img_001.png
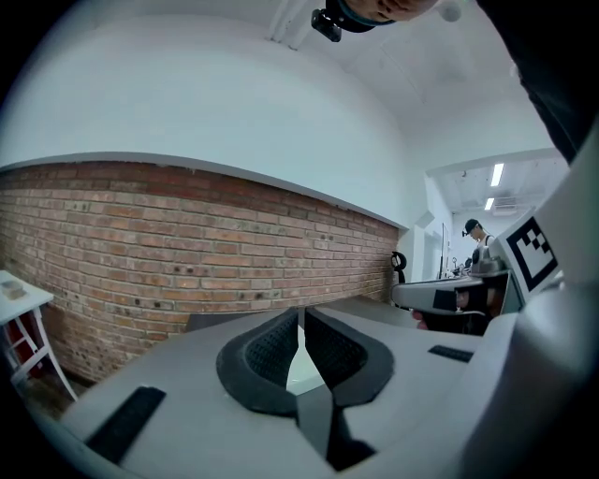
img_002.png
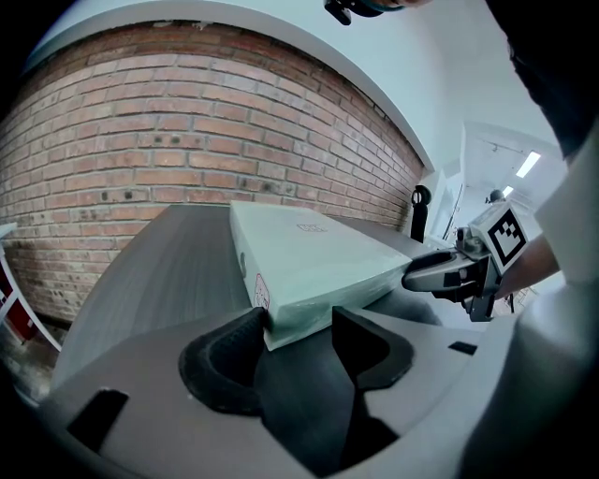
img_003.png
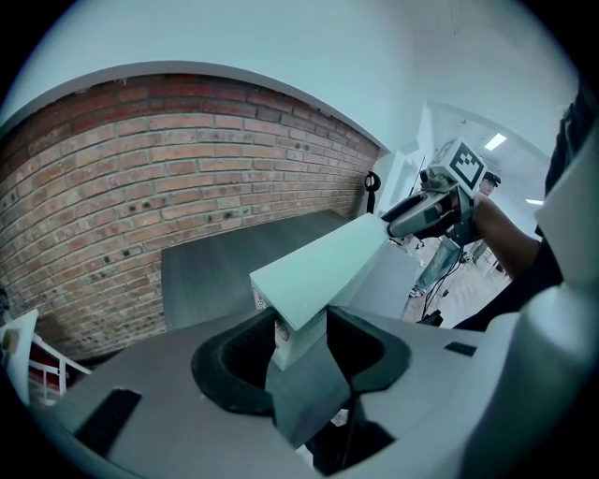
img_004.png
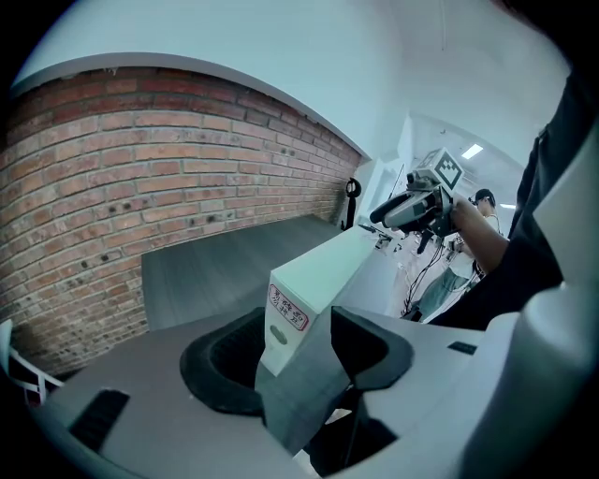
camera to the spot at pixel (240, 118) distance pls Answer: 46.0cm or so.
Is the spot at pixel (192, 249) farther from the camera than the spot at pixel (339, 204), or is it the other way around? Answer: The spot at pixel (339, 204) sits farther back.
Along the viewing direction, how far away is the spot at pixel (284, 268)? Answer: Around 11.1cm.
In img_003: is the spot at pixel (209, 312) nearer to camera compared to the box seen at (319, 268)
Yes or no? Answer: No.
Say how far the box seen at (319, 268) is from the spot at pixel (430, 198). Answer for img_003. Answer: Approximately 20.7cm.
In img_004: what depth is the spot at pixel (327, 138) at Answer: 90.6cm, roughly.
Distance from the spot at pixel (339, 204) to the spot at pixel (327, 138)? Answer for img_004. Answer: Around 83.1cm.
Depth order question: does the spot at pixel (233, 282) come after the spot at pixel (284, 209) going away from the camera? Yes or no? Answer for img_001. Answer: No.
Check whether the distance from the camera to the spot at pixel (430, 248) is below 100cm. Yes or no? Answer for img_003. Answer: No.
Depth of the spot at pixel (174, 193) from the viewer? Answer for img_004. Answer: Approximately 42.9cm.
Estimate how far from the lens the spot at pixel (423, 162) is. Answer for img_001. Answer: Roughly 131.2cm from the viewpoint.
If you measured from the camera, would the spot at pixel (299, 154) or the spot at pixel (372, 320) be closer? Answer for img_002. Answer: The spot at pixel (372, 320), it seems.
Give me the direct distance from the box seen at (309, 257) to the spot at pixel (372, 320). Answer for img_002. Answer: Somewhere around 8.0cm.
